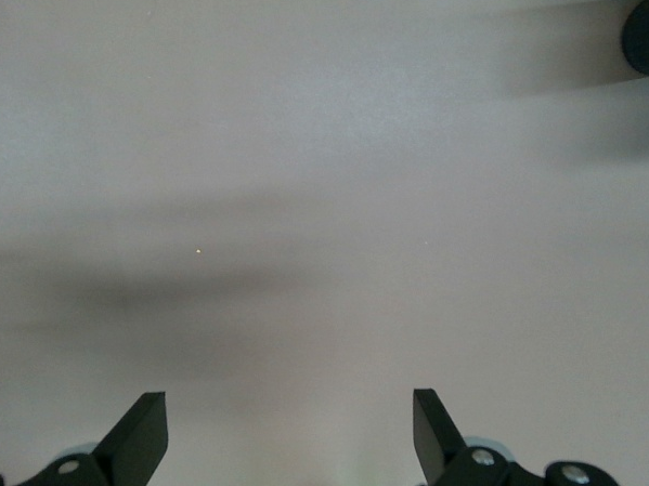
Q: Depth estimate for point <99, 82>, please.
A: 51.7 centimeters
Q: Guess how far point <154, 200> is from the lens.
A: 55.4 centimeters
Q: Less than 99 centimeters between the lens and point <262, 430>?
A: yes
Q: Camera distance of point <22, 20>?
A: 49.8 centimeters
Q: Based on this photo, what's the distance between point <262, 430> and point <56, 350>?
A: 32.6 centimeters
